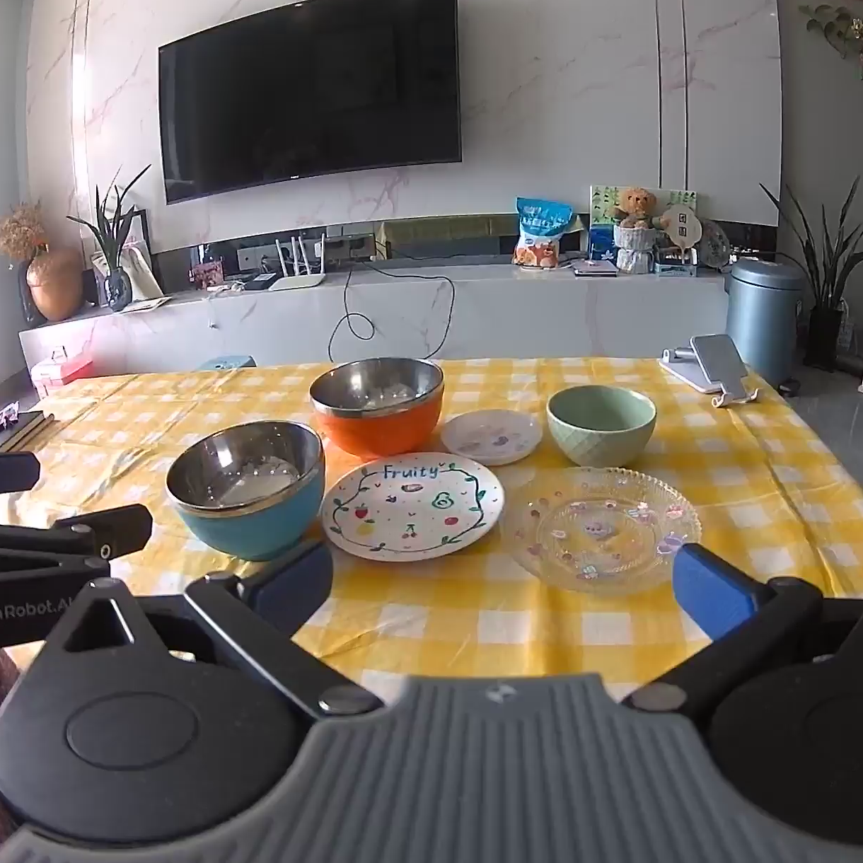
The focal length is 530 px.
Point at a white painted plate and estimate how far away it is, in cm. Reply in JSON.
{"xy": [408, 506], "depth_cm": 41.8}
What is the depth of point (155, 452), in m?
0.51
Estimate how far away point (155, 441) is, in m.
0.54
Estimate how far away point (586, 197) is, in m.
1.76
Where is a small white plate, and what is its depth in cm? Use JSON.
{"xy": [491, 436], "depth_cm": 52.4}
